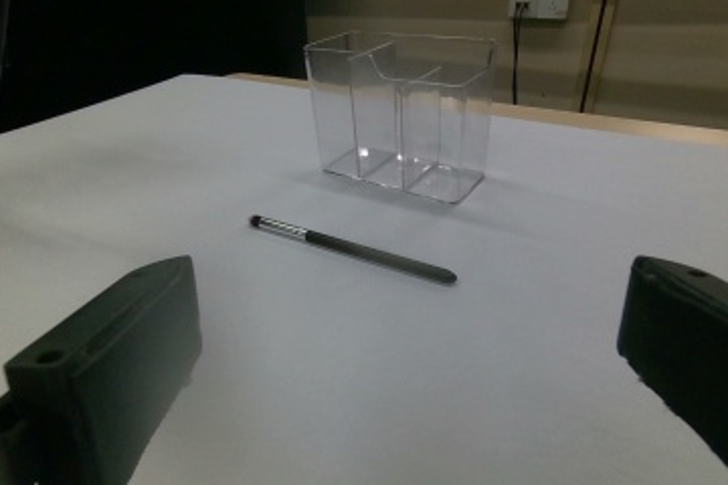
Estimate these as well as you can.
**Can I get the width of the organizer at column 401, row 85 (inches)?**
About 5.1 in.

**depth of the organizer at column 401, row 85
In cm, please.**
About 28.5 cm.

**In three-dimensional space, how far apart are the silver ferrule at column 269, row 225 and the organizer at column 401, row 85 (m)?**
About 0.128 m.

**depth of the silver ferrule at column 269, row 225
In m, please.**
About 0.304 m.

